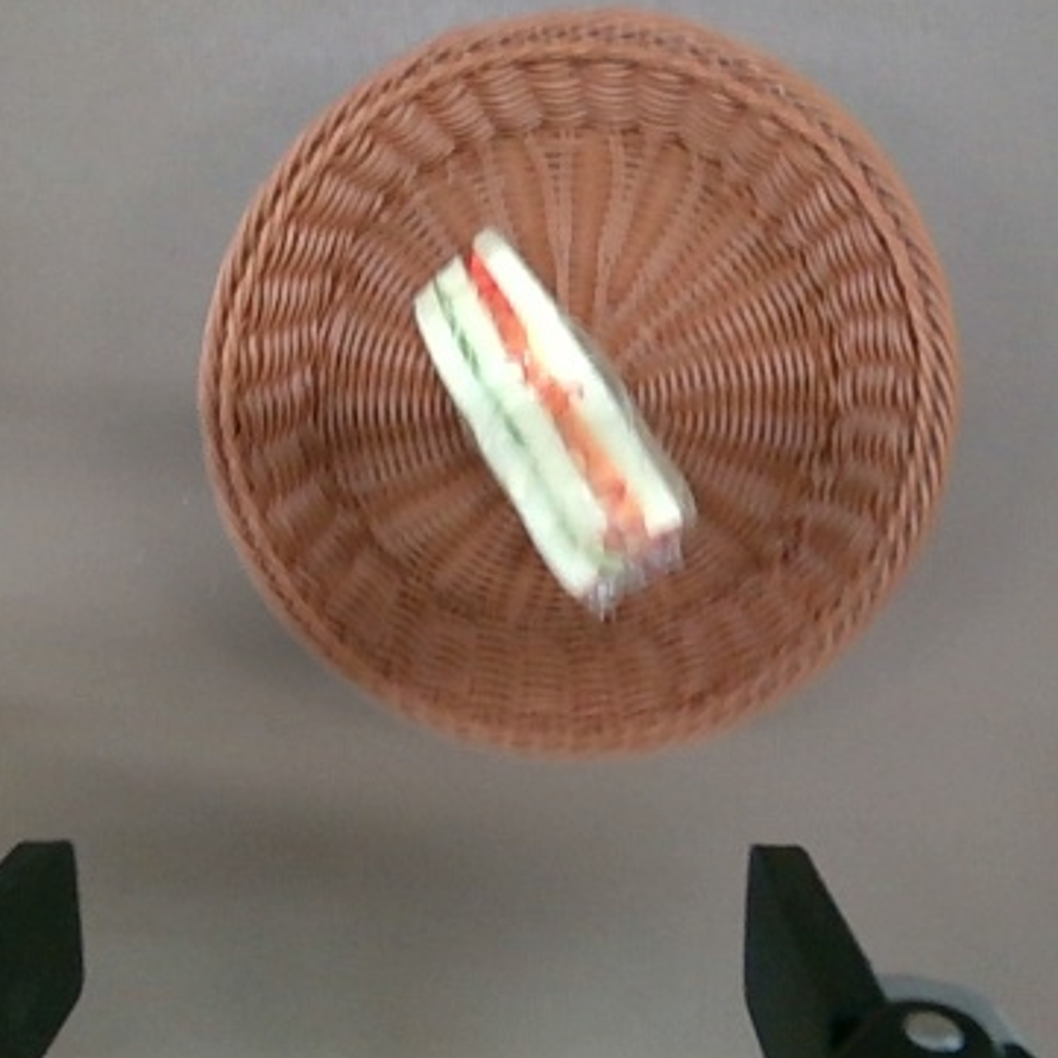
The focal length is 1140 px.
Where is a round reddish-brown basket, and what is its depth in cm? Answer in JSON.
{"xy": [792, 189], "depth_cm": 44.1}
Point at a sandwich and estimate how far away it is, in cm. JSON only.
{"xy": [552, 411], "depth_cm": 40.2}
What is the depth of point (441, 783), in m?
0.544
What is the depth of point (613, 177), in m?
0.456
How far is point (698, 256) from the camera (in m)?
0.462
